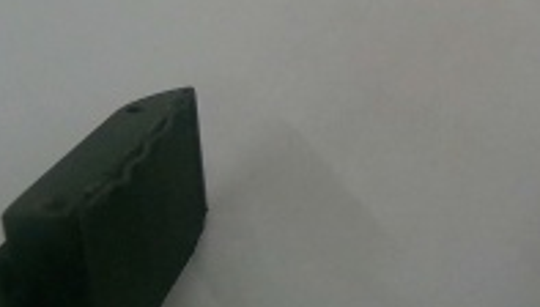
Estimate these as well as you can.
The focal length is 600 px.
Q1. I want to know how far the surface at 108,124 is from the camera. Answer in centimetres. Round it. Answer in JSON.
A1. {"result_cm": 8}

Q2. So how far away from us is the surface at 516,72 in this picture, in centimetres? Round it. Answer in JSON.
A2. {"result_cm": 11}

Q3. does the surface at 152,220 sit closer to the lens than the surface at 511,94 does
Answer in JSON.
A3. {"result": true}

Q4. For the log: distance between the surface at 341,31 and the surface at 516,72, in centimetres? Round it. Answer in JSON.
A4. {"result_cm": 4}

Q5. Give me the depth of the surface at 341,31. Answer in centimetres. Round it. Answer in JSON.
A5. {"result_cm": 12}

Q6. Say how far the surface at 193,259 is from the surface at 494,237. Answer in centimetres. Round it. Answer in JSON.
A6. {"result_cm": 5}

